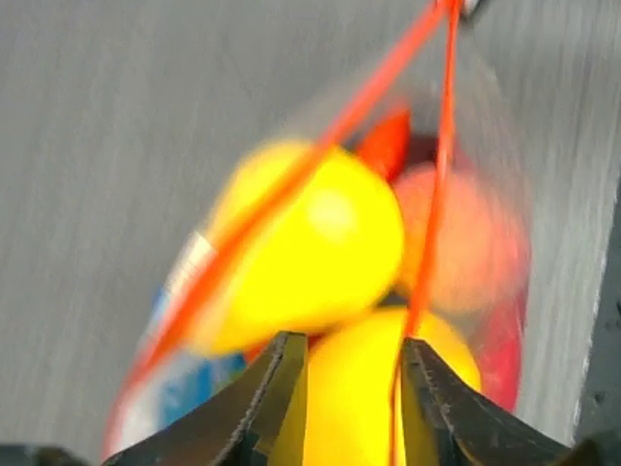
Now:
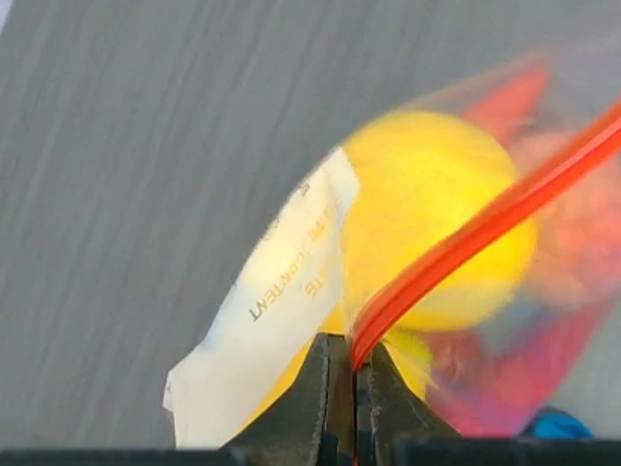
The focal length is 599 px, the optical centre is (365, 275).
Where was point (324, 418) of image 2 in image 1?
on the gripper
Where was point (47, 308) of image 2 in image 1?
out of view
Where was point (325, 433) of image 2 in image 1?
on the gripper
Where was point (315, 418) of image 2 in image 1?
on the gripper
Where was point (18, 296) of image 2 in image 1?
out of view
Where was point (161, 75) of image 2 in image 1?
out of view
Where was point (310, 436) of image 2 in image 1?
on the gripper
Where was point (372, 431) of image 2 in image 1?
on the gripper
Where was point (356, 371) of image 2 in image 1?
on the gripper
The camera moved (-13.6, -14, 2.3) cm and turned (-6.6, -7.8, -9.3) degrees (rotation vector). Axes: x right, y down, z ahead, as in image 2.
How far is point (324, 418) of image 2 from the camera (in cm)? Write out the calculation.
In image 1: it moves with the camera, so can't triangulate
Depth by eye ≈ 9.1 cm
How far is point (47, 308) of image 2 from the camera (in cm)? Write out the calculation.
In image 1: out of view, so can't triangulate
Depth by eye ≈ 43.0 cm
